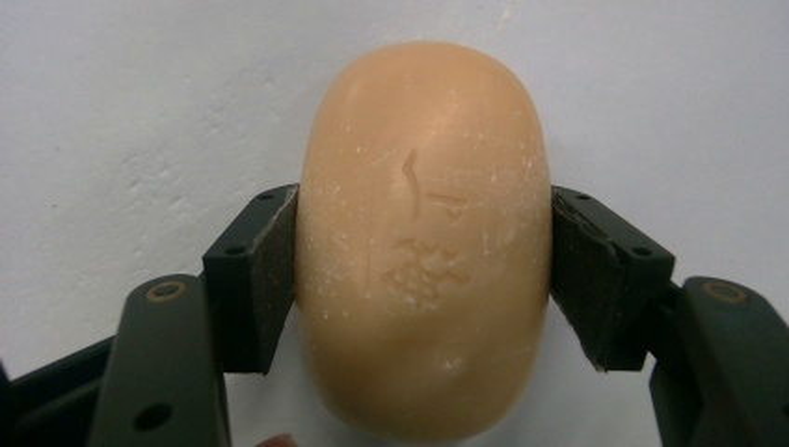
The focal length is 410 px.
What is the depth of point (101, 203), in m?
0.11
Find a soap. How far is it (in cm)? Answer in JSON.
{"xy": [423, 218], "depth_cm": 7.5}
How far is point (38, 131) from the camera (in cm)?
11.1
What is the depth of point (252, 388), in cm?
10.8
